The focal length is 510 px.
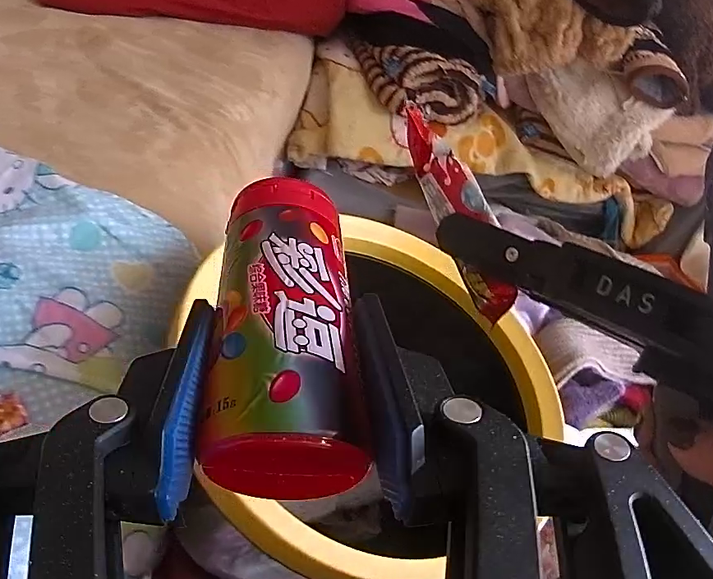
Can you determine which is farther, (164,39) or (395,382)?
(164,39)

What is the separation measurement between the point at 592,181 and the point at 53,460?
0.965 metres

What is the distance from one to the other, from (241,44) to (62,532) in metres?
0.708

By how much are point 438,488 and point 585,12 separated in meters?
0.821

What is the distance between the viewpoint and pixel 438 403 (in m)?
0.086

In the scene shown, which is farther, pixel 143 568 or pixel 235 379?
pixel 143 568

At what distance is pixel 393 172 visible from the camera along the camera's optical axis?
34.67 inches

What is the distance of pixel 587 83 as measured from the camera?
2.417 ft

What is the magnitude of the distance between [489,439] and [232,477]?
50 mm

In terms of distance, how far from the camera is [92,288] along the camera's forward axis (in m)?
0.282

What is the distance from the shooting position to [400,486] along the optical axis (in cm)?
7.6

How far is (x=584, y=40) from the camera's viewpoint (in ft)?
2.250

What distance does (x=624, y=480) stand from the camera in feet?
0.217

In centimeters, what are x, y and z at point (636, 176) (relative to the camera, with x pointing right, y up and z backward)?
(53.7, 18.4, -83.8)

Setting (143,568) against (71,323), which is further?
(71,323)

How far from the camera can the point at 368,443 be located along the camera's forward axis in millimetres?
91

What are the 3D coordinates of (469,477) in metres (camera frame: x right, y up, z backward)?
(0.017, -0.028, -0.071)

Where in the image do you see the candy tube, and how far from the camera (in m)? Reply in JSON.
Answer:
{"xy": [292, 332], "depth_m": 0.098}
